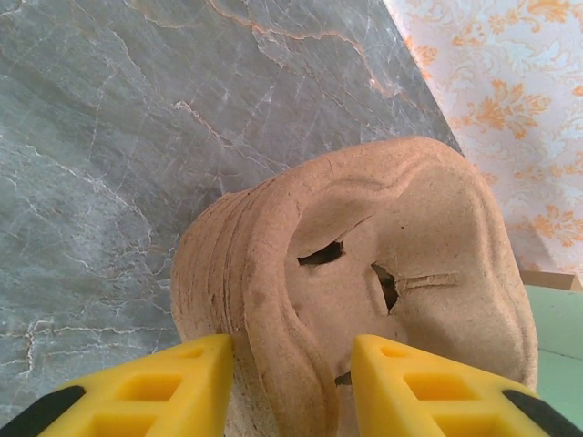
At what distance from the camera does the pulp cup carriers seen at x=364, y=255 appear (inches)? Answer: About 5.4 inches
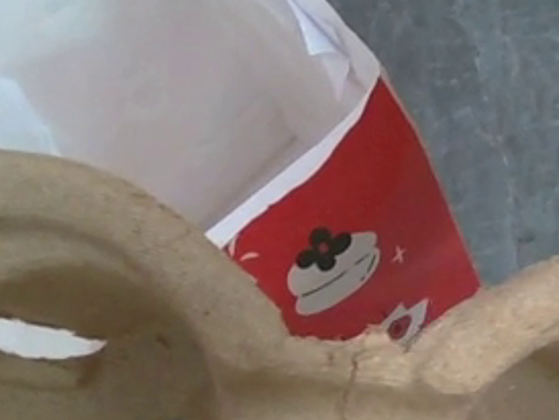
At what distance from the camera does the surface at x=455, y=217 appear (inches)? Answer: About 20.0 inches
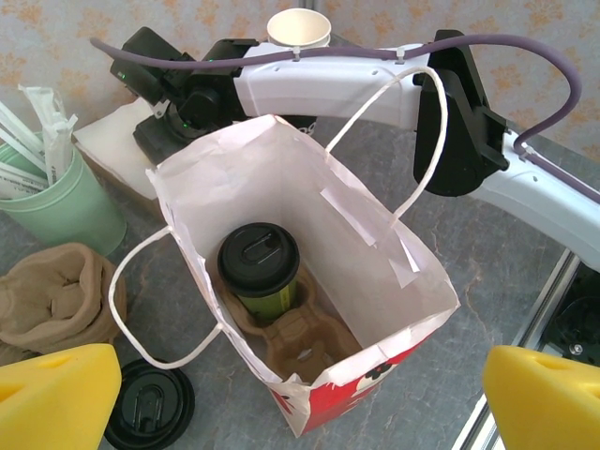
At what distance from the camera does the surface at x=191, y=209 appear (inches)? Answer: About 13.4 inches
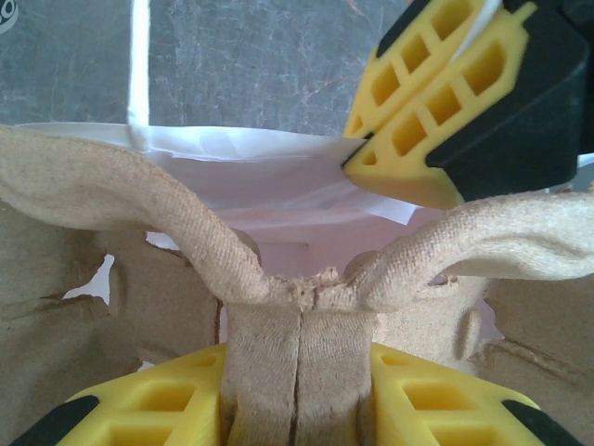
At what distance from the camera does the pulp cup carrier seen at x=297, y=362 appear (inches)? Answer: About 2.5 inches
